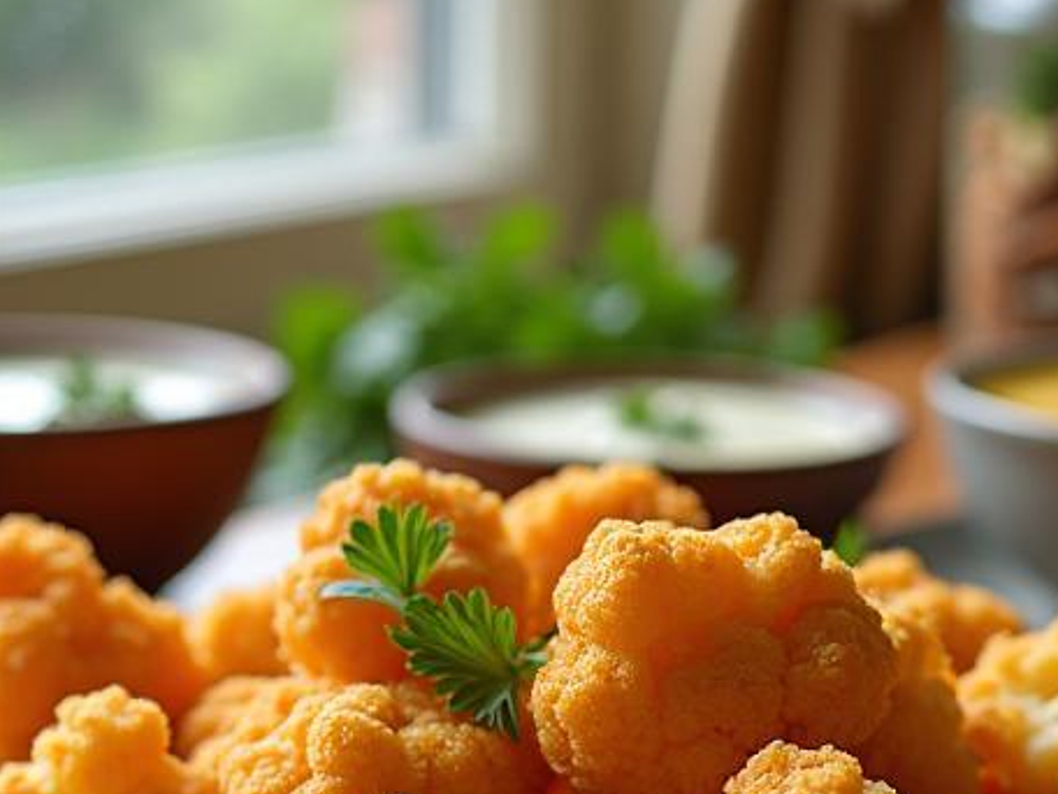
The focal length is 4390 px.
Question: Need to know how long the fresh parsley bunch is before moving on. (in centimeters) Digits only.
Answer: 14

Question: From where this photo was taken, how far away is the brown ceramic bowl @ (19,470)? (in centimeters) Digits only.
Answer: 90

Question: Find the distance between the fresh parsley bunch and the camera. (in centimeters) Digits only.
Answer: 115

Question: Estimate the distance that separates the brown ceramic bowl @ (19,470) and the fresh parsley bunch @ (502,321). (in centimeters) Digits only.
Answer: 27

